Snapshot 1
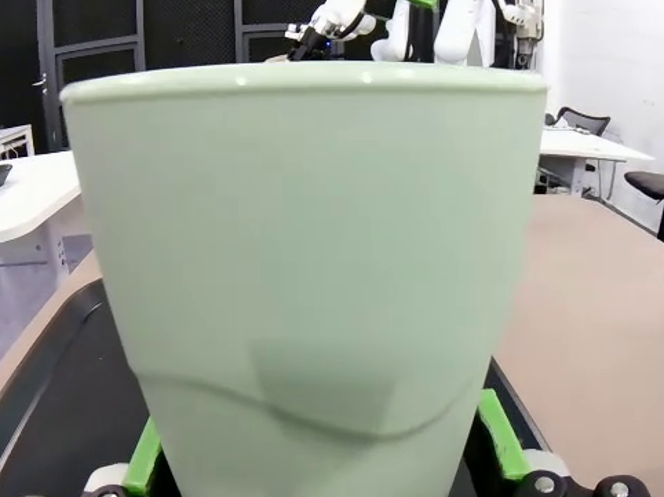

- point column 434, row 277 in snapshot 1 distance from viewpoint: 66 mm.
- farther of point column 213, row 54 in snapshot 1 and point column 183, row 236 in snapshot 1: Point column 213, row 54 in snapshot 1.
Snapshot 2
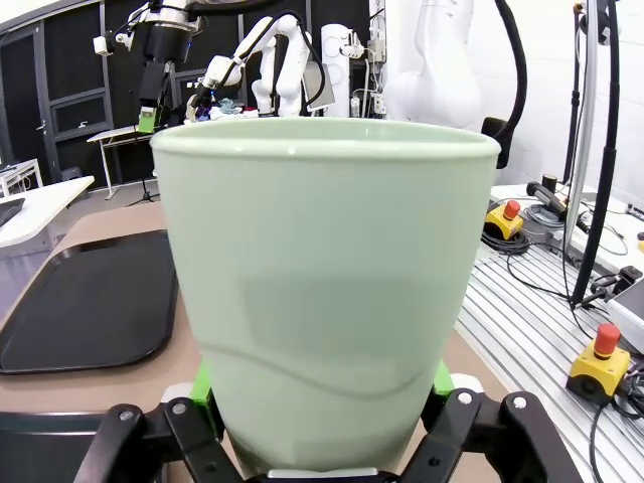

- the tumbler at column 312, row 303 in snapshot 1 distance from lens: 65 mm.
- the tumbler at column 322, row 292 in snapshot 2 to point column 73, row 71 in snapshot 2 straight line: 5151 mm.
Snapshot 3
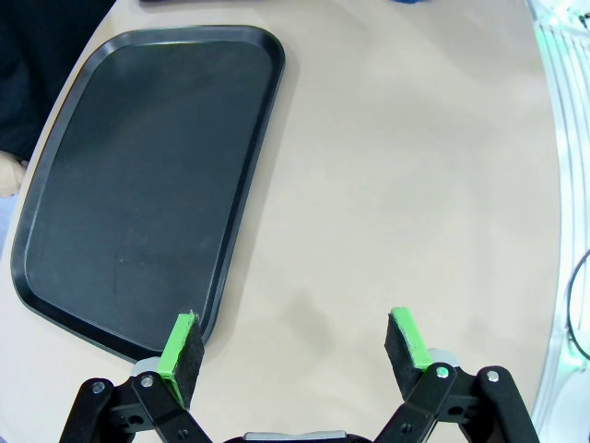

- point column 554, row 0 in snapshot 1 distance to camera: 3957 mm.
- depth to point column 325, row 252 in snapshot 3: 268 mm.
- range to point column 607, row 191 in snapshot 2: 440 mm.
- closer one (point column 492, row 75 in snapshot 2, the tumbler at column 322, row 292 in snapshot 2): The tumbler at column 322, row 292 in snapshot 2.
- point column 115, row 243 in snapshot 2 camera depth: 591 mm.
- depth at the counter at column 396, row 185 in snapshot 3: 274 mm.
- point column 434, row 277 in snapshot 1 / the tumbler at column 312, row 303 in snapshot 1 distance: 17 mm.
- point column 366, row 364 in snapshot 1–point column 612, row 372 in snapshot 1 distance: 260 mm.
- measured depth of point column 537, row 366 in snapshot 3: 226 mm.
